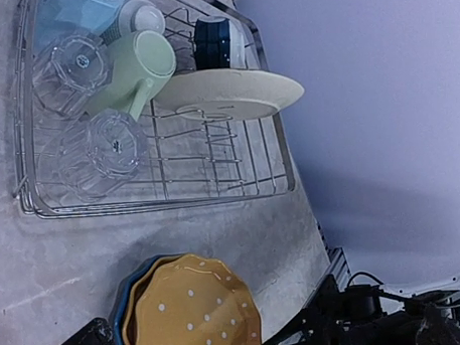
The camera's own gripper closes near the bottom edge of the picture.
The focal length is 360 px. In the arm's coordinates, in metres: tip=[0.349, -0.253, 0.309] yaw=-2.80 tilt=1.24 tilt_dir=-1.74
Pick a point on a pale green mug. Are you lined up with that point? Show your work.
Pale green mug: at (129, 76)
Where the gripper would land if it went straight down: (0, 315)
Offset right in the picture ≈ 0.036 m
Offset up in the picture ≈ 0.236 m
Picture right, in the arm's axes = (cos(yaw), sin(yaw)) = (cos(-2.80), sin(-2.80)) = (-0.942, -0.335)
Picture up, in the arm's axes = (-sin(yaw), cos(yaw)) = (0.335, -0.942)
Move = offset right × picture right + offset up × picture up = 0.036 × (-0.942, -0.335) + 0.236 × (0.335, -0.942) = (0.045, -0.234) m
Target = tip + move = (0.349, -0.253) + (0.045, -0.234) = (0.394, -0.487) m
Length of the move = √(0.045² + (-0.234)²) = 0.238 m
Lined up (within 0.02 m)? 0.238 ≥ 0.02, so no
